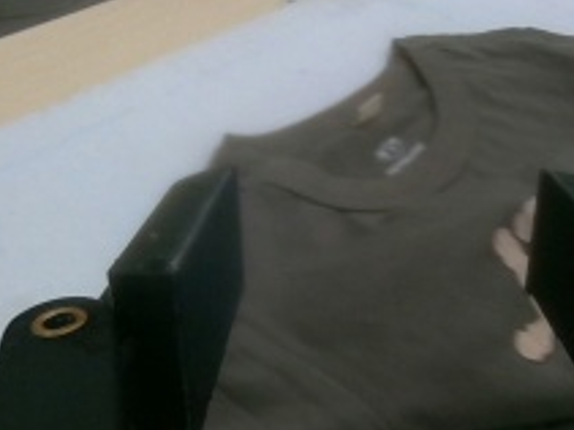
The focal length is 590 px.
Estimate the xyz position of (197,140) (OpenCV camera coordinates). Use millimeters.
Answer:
(-41, -35, 276)

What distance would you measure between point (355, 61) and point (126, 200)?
5.65 inches

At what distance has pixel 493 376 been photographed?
202 mm

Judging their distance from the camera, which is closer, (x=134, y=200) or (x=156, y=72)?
(x=134, y=200)

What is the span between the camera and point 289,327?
0.717 ft

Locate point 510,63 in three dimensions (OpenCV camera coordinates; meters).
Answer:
(0.125, -0.084, 0.319)

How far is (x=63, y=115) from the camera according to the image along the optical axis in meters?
0.283

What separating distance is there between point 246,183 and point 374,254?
6.4 cm

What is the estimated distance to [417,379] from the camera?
206mm

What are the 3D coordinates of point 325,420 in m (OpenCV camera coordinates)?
(0.013, 0.068, 0.198)

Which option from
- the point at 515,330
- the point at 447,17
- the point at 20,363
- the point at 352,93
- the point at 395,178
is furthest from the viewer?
the point at 447,17

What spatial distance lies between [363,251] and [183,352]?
0.559 ft

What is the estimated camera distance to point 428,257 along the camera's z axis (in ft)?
0.783

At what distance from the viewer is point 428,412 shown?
0.651 ft

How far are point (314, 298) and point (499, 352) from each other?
0.070 meters

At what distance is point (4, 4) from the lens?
1.453 m

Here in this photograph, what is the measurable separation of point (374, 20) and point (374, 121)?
8.8cm

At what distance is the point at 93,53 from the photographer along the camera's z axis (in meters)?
0.337

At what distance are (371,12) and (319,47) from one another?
1.92 inches

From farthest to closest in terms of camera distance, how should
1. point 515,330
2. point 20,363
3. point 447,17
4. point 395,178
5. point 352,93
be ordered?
point 447,17 > point 352,93 > point 395,178 > point 515,330 > point 20,363

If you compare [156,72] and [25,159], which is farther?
[156,72]

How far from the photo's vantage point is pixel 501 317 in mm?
220

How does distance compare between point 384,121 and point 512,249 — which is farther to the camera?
point 384,121
